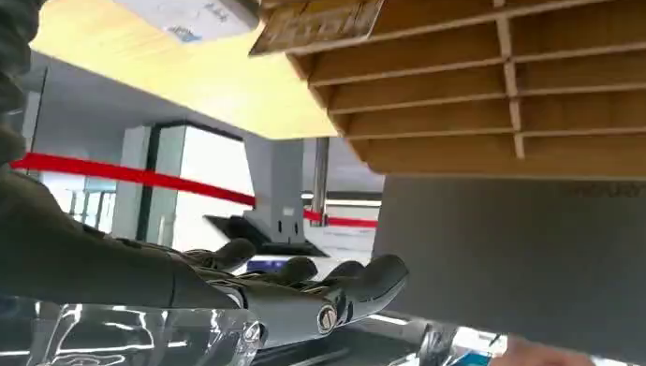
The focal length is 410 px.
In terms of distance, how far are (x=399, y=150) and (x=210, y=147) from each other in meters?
3.888

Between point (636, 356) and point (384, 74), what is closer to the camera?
point (384, 74)

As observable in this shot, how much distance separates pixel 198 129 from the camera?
3.872m

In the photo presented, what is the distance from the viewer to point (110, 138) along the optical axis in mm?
3921

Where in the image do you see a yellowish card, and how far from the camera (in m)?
(320, 21), 0.158 m

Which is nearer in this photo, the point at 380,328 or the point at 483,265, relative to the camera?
the point at 483,265

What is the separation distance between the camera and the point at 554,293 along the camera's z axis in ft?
0.993

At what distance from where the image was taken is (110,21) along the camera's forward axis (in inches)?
14.54

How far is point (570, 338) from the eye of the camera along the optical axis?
0.291 m

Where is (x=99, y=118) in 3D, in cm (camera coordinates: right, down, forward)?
(-220.6, -63.8, 383.5)

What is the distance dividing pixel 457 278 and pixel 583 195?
0.370 ft

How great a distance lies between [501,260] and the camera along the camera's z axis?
327mm

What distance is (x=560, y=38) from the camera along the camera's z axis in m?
0.170

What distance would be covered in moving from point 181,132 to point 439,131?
384.3 cm

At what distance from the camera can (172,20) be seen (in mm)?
301

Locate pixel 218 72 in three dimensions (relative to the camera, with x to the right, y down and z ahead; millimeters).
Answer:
(-129, -136, 487)

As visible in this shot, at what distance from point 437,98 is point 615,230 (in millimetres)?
184

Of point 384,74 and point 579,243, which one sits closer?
point 384,74
